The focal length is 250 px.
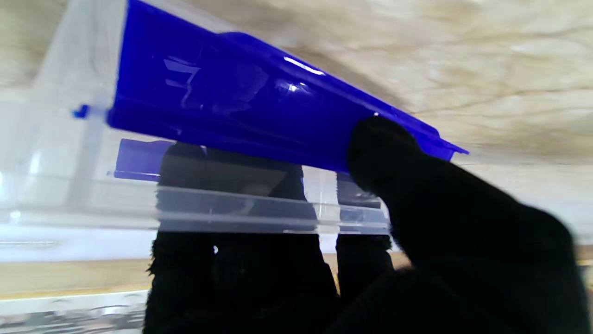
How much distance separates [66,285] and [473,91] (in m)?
0.45

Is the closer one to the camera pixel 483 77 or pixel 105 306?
pixel 483 77

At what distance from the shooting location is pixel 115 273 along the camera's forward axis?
32.5 centimetres

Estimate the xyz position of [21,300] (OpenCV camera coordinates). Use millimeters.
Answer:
(-318, 155, 284)

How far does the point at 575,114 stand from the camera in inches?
6.24

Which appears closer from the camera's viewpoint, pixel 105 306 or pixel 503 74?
pixel 503 74

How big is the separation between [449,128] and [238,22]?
0.542 feet

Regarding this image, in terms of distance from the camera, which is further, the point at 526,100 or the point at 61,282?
the point at 61,282

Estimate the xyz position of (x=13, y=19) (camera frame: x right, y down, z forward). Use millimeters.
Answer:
(-111, -57, 96)

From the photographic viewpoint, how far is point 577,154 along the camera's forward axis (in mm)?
235

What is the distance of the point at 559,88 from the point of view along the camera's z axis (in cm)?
13.2

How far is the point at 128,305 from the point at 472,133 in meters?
0.43

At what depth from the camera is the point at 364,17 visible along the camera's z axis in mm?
92

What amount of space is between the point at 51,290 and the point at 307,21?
0.41 m

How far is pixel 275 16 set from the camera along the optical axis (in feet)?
0.31

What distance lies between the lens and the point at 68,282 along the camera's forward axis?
12.05 inches

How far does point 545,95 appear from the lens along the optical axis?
5.48 inches
